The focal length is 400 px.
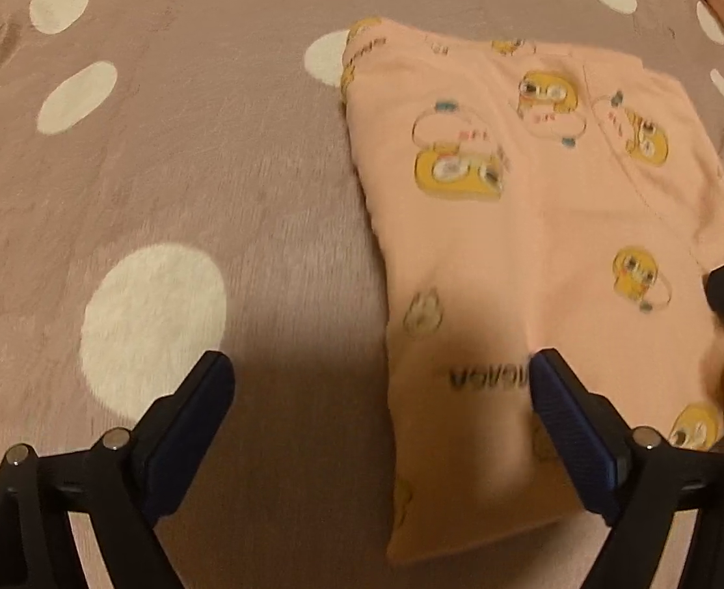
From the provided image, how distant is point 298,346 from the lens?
12.6 centimetres

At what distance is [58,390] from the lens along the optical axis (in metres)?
0.114

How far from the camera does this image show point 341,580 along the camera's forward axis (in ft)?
0.317

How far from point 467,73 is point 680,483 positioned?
0.562ft

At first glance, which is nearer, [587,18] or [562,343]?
[562,343]

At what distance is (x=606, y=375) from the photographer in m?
0.111

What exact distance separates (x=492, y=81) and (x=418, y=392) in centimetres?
14.4

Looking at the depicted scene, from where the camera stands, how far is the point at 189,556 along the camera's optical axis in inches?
3.76

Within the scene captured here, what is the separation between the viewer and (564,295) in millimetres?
123

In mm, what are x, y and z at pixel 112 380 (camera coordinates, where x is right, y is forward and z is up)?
(-87, 118, -32)

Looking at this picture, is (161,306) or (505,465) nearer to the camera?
(505,465)

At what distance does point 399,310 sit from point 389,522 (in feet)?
0.211

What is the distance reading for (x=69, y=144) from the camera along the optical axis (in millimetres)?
162

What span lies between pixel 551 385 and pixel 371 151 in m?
0.100

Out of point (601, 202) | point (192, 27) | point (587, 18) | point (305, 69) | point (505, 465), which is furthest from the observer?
point (587, 18)

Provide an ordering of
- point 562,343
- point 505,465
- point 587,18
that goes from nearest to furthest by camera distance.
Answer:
point 505,465, point 562,343, point 587,18

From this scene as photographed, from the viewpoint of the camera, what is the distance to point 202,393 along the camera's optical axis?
92 mm

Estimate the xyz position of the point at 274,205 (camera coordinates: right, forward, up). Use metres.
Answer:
(-0.033, 0.146, 0.033)

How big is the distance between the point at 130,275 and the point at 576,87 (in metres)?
0.221

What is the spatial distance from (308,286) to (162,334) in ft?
0.179

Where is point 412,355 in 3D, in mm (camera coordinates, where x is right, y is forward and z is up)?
(13, 107, -17)

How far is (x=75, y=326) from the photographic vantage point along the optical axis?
0.409 ft

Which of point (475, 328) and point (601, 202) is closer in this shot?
point (475, 328)
